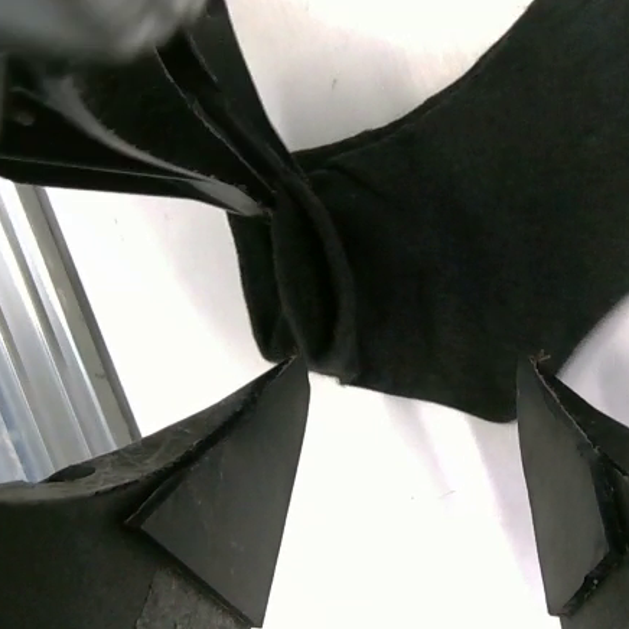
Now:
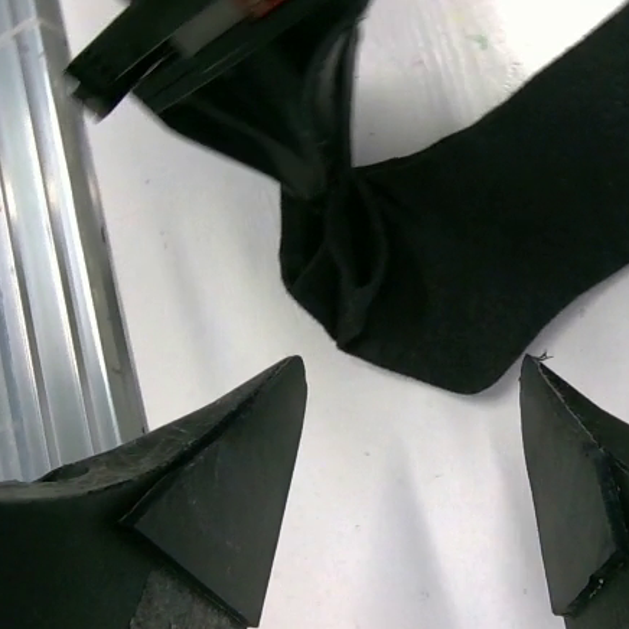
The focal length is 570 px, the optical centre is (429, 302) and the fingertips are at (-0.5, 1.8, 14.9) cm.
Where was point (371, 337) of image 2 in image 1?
[378, 363]
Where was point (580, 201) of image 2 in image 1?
[620, 168]
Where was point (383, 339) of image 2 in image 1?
[392, 364]
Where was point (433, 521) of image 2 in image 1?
[452, 538]
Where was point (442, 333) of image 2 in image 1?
[460, 350]
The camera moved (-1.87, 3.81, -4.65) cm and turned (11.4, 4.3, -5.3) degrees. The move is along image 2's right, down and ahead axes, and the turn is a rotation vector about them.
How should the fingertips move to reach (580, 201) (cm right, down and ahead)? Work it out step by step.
Same point in image 1: (620, 168)
Lens distortion: small
Corrected for the turn = (620, 168) rotated by (-11.4, -4.3, 5.3) degrees = (576, 301)
Parallax in y = 301 − 201 = 100 px
Pixels from centre = 301 − 302 = -1 px
Depth = (focal length × move down − pixels from centre × move ahead) / parallax = (570 × 3.81 − (-1) × (-4.65)) / 100 = (2171.7 − 4.65) / 100 = 2167.05 / 100 = 21.7 cm
Right of the camera = (x − centre x) × depth / focal length = (580 − 429) × 21.7 / 570 = 5.7 cm
Down from the camera = (y − centre y) × depth / focal length = (201 − 302) × 21.7 / 570 = -3.8 cm
Offset = (right, down, depth) − fingertips = (5.7, -3.8, 21.7) − (-0.5, 1.8, 14.9) = (6.2, -5.6, 6.8) cm
Would the fingertips close on that exact spot? no
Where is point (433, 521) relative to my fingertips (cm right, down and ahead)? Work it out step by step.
Same point in image 1: (452, 538)
Lens distortion: small
Corrected for the turn = (452, 538) rotated by (-11.4, -4.3, 5.3) degrees = (379, 684)
Parallax in y = 684 − 521 = 163 px
Pixels from centre = 684 − 302 = 382 px
Depth = (focal length × move down − pixels from centre × move ahead) / parallax = (570 × 3.81 − 382 × (-4.65)) / 163 = (2171.7 − (-1776.3)) / 163 = 3948 / 163 = 24.2 cm
Right of the camera = (x − centre x) × depth / focal length = (433 − 429) × 24.2 / 570 = 0.2 cm
Down from the camera = (y − centre y) × depth / focal length = (521 − 302) × 24.2 / 570 = 9.3 cm
Offset = (right, down, depth) − fingertips = (0.2, 9.3, 24.2) − (-0.5, 1.8, 14.9) = (0.7, 7.5, 9.3) cm
Would the fingertips close on that exact spot? no
